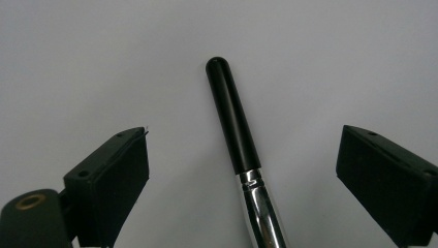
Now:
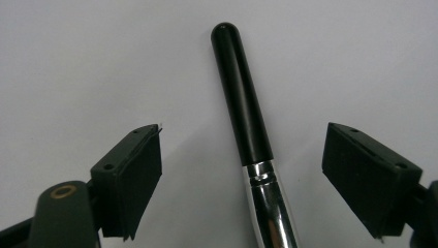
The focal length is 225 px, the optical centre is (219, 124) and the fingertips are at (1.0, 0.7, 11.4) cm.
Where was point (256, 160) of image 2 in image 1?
[247, 169]
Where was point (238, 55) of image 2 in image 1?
[228, 83]
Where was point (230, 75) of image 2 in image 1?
[223, 100]
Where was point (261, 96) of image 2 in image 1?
[251, 116]
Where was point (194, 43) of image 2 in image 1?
[191, 75]
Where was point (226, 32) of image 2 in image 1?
[218, 64]
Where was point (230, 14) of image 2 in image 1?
[222, 49]
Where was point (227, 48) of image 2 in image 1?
[219, 77]
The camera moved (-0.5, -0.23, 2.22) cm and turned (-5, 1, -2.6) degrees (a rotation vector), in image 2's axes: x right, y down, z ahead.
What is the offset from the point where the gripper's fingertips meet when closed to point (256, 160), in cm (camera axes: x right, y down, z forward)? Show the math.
Same point in image 1: (247, 169)
Lens distortion: small
With the camera's turn undone = (247, 169) rotated by (5, -1, 2.6) degrees = (241, 150)
Parallax in x = 241 − 256 = -15 px
Pixels from centre = 241 − 219 = 22 px
Depth = (focal length × move right − pixels from centre × move ahead) / parallax = (225 × (-0.5) − 22 × 2.22) / (-15) = (-112.5 − 48.84) / (-15) = -161.34 / (-15) = 10.8 cm
Right of the camera = (x − centre x) × depth / focal length = (256 − 219) × 10.8 / 225 = 1.8 cm
Down from the camera = (y − centre y) × depth / focal length = (160 − 124) × 10.8 / 225 = 1.7 cm
Offset = (right, down, depth) − fingertips = (1.8, 1.7, 10.8) − (1.0, 0.7, 11.4) = (0.8, 1.0, -0.6) cm
Would closing now pinch that exact spot? yes
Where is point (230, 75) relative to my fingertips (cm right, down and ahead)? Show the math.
Same point in image 1: (223, 100)
Lens distortion: small, but the shift is too small to rely on once the turn is undone
Depth by eye ≈ 10.3 cm
Right of the camera = (x − centre x) × depth / focal length = (230 − 219) × 10.3 / 225 = 0.5 cm
Down from the camera = (y − centre y) × depth / focal length = (75 − 124) × 10.3 / 225 = -2.2 cm
Offset = (right, down, depth) − fingertips = (0.5, -2.2, 10.3) − (1.0, 0.7, 11.4) = (-0.5, -2.9, -1.1) cm
Would closing now pinch that exact spot? no
